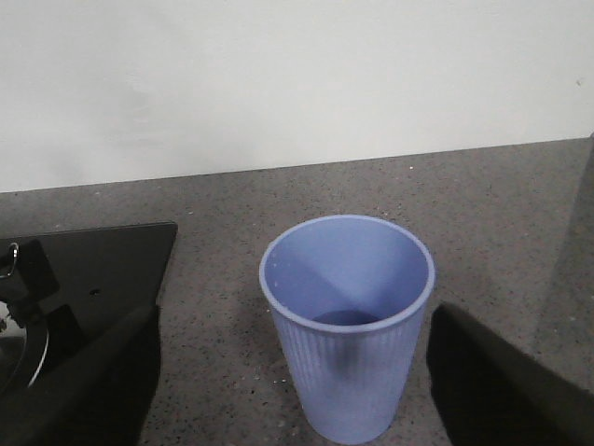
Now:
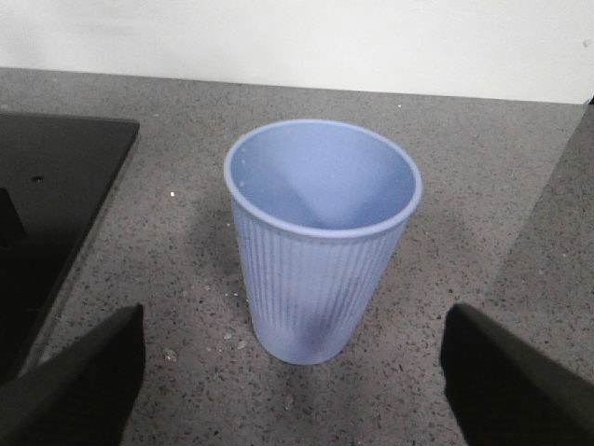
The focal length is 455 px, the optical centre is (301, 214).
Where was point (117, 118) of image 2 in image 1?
[156, 222]
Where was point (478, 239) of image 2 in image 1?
[506, 292]
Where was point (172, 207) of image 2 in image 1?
[216, 301]
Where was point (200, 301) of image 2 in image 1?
[252, 392]
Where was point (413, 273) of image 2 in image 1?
hidden
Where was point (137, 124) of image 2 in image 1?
[175, 225]
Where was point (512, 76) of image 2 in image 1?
[514, 124]
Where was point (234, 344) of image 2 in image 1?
[288, 431]
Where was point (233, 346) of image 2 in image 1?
[288, 433]
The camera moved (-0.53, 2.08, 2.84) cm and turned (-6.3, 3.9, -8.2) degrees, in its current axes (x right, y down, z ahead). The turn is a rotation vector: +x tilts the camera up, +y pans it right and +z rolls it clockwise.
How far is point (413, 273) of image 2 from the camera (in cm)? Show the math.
Match in image 1: hidden, so can't triangulate
Estimated depth ≈ 29.5 cm
